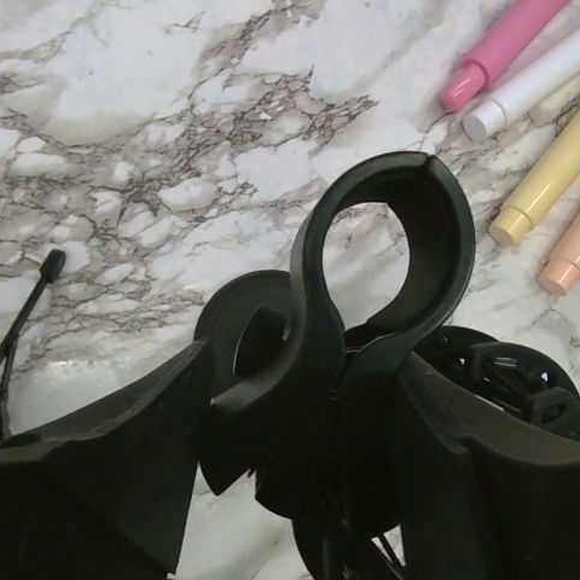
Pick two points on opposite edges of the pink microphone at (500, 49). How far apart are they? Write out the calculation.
Actual size ≈ 3.0 cm
Opposite edges: (485, 35), (513, 60)
Apparent size = √((513 - 485)² + (60 - 35)²) = 38 px
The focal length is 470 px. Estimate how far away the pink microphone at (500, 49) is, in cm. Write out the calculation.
Depth = focal length · actual size / apparent size = 470 · 3.0 / 38 = 37.1 cm
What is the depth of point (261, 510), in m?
0.338
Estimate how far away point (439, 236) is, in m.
0.137
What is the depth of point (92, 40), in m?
0.335
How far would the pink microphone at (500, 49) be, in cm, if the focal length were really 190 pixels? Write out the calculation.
Depth = focal length · actual size / apparent size = 190 · 3.0 / 38 = 15.0 cm
